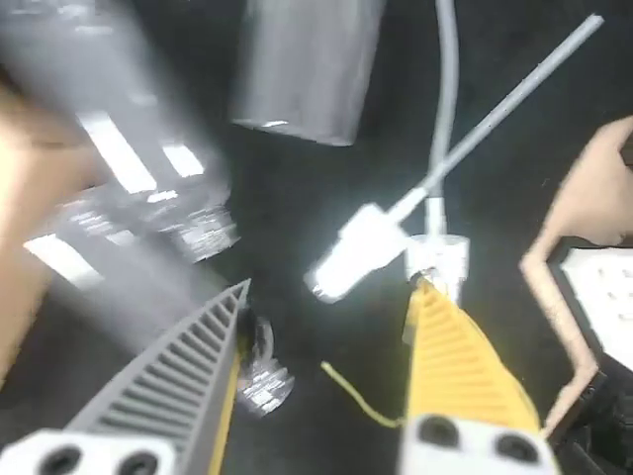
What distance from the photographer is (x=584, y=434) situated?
213mm

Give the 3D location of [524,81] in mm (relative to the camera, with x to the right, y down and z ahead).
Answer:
(91, -62, 188)

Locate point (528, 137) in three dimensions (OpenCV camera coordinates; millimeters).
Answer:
(95, -40, 192)

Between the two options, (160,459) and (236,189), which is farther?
(236,189)

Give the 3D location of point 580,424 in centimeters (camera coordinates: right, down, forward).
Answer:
(13.0, 9.1, 21.3)

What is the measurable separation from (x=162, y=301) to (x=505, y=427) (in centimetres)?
15.2

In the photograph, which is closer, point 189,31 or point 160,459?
point 160,459

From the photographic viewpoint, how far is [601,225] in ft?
0.65

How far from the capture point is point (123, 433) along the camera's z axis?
0.256 ft

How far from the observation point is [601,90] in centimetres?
18.8

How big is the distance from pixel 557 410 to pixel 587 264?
7.4 cm

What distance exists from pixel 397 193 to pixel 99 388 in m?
0.17

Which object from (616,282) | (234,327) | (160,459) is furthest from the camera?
(616,282)

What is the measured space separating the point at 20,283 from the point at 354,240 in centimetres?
13.5

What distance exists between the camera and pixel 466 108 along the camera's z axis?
0.19 meters

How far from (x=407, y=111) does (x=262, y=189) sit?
0.233 feet

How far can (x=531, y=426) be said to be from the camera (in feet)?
0.26

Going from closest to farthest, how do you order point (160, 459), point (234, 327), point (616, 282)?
point (160, 459), point (234, 327), point (616, 282)

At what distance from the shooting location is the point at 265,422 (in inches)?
8.66

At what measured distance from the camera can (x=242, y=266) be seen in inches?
8.05

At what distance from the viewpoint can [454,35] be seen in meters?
0.19

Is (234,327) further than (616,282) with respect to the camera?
No

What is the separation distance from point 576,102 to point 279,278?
14.7cm
